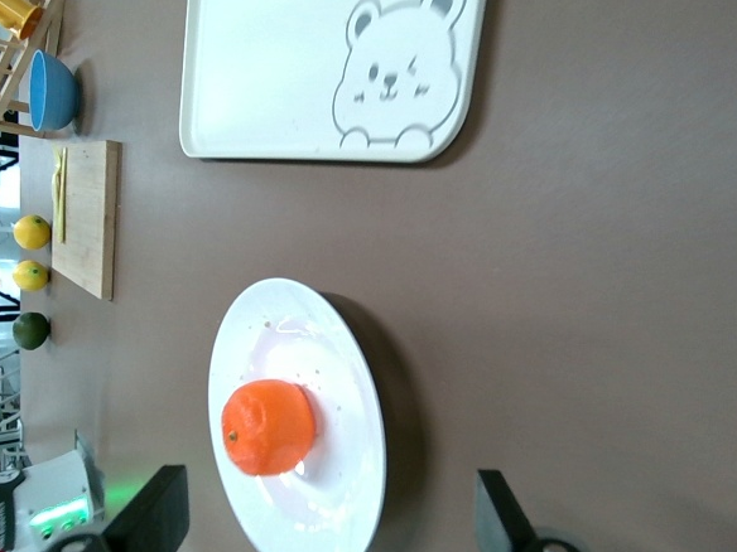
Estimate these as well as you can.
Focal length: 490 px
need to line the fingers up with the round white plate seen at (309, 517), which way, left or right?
Left.

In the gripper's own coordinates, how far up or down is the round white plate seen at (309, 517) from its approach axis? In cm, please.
Down 13.3cm.

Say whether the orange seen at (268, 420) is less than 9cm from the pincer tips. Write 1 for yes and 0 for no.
0

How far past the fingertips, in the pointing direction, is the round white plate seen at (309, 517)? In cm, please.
20.2cm.

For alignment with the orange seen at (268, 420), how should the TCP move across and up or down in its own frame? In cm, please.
Left 5.9cm / down 4.6cm.

